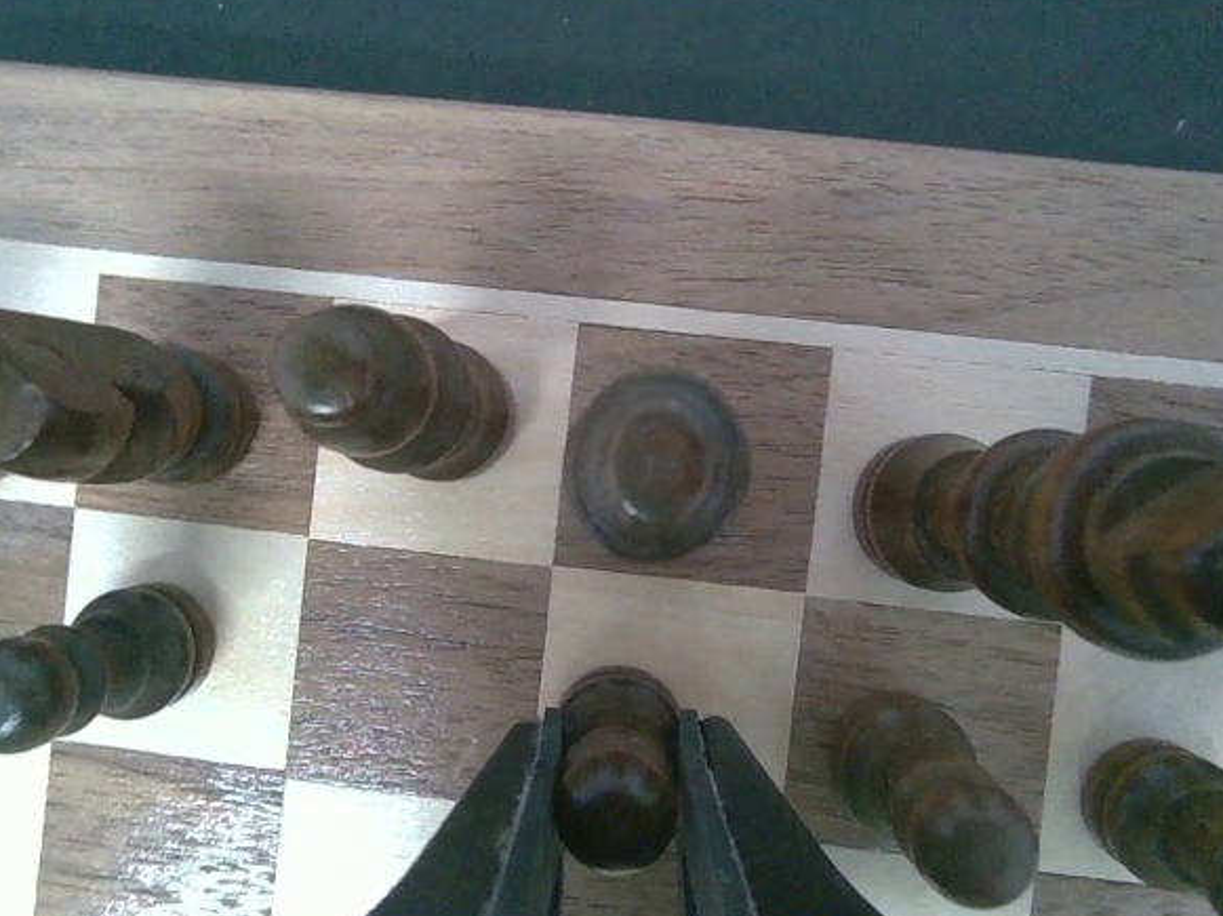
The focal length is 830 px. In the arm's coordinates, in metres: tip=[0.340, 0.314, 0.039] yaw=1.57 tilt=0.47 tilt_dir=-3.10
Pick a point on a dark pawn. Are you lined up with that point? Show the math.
Dark pawn: pixel (910, 780)
Going straight down, the gripper lands at: (620, 754)
Error right in the picture ≈ 0.029 m
Error up in the picture ≈ 0.003 m
Picture right, in the arm's axes = (cos(yaw), sin(yaw)) = (cos(1.57), sin(1.57)) = (0.001, 1.000)
Picture up, in the arm's axes = (-sin(yaw), cos(yaw)) = (-1.000, 0.001)
Move = error right * picture right + error up * picture up = 0.029 * (0.001, 1.000) + 0.003 * (-1.000, 0.001) = (-0.003, 0.029) m
Target = tip + move = (0.340, 0.314) + (-0.003, 0.029) = (0.337, 0.343) m
Length of the move = sqrt((-0.003)^2 + 0.029^2) = 0.029 m
Lined up (within 0.02 m)? 0.029 >= 0.02, so no
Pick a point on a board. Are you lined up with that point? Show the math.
Board: pixel (401, 618)
Going straight down, the gripper lands at: (620, 754)
Error right in the picture ≈ -0.026 m
Error up in the picture ≈ 0.017 m
Picture right, in the arm's axes = (cos(yaw), sin(yaw)) = (cos(1.57), sin(1.57)) = (0.001, 1.000)
Picture up, in the arm's axes = (-sin(yaw), cos(yaw)) = (-1.000, 0.001)
Move = error right * picture right + error up * picture up = -0.026 * (0.001, 1.000) + 0.017 * (-1.000, 0.001) = (-0.017, -0.026) m
Target = tip + move = (0.340, 0.314) + (-0.017, -0.026) = (0.323, 0.288) m
Length of the move = sqrt((-0.017)^2 + (-0.026)^2) = 0.031 m
Lined up (within 0.02 m)? 0.031 >= 0.02, so no
